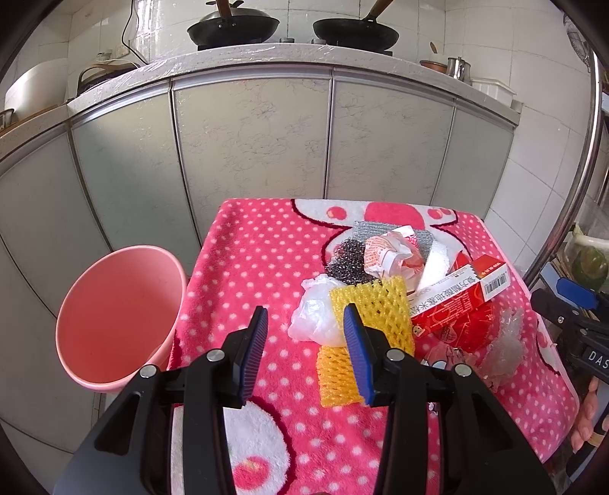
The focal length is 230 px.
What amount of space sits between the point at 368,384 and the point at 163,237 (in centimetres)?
75.6

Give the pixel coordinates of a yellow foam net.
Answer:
(375, 308)

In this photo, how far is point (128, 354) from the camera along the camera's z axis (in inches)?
12.03

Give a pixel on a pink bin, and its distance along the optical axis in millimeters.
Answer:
(117,316), 291 millimeters

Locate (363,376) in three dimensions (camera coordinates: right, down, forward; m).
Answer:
(0.021, 0.046, 0.076)

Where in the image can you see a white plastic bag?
(313, 316)

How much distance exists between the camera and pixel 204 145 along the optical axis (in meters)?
0.501

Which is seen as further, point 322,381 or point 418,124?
point 418,124

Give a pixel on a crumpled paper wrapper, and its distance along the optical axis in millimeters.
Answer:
(388, 255), 196 millimeters

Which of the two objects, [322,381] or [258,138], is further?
[258,138]

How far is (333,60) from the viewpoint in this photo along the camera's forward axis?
39.8 cm

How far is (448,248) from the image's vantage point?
0.989ft

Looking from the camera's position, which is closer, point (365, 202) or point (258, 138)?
point (365, 202)

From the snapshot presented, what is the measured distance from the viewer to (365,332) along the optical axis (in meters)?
0.094

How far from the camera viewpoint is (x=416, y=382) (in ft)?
0.199

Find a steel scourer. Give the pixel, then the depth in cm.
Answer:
(344, 259), 24.0 cm

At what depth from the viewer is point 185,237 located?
666 mm

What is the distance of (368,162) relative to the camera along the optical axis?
0.600 meters

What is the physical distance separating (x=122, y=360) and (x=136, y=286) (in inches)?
5.67

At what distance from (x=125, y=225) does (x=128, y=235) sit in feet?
0.129

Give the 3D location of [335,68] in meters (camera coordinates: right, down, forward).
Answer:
(0.070, -0.426, 0.423)

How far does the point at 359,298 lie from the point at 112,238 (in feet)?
2.758

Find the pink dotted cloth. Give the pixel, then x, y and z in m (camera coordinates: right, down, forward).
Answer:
(247, 259), at (-0.069, 0.010, 0.278)
